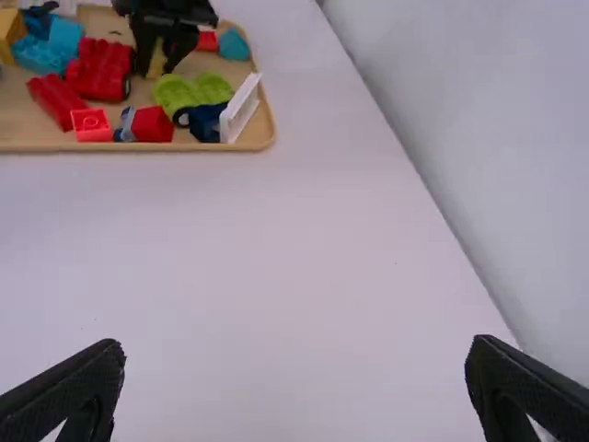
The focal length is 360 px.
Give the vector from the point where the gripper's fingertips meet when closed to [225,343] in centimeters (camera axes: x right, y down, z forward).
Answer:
(-5.9, 6.2, 20.1)

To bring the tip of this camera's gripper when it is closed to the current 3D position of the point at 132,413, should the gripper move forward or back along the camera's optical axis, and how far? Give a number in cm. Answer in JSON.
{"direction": "forward", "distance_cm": 15.8}

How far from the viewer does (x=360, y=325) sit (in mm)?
335

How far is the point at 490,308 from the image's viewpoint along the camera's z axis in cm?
38.6

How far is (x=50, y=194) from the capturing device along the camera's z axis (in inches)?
13.00

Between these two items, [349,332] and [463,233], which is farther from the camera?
[463,233]

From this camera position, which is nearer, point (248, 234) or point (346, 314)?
point (346, 314)

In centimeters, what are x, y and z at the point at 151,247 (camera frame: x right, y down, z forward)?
(-13.1, 2.0, 32.6)

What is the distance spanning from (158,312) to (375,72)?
1.621 ft

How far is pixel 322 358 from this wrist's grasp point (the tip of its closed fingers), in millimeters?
229

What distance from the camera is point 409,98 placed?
516 millimetres

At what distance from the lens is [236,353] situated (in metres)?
0.29

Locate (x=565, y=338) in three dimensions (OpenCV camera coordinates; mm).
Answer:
(262, 110, 346)

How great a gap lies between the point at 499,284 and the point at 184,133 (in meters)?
0.40

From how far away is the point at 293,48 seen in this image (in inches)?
22.68

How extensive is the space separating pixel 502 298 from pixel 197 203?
13.80 inches

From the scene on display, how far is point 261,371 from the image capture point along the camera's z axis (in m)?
0.29

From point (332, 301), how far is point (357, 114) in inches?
11.69

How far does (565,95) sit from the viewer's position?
0.33 meters

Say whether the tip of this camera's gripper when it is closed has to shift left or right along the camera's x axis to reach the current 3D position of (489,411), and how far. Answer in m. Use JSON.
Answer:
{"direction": "right", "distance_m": 0.045}

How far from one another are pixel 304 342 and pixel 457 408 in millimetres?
147

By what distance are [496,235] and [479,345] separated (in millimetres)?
367

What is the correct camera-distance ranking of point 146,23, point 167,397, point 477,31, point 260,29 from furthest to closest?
point 260,29 > point 477,31 > point 146,23 > point 167,397

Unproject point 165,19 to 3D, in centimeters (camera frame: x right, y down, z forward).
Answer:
(-13.4, -21.2, 36.8)

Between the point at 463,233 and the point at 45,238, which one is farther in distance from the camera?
the point at 463,233

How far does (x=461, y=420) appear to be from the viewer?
0.31 metres

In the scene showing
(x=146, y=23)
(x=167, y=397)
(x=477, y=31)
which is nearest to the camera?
(x=167, y=397)
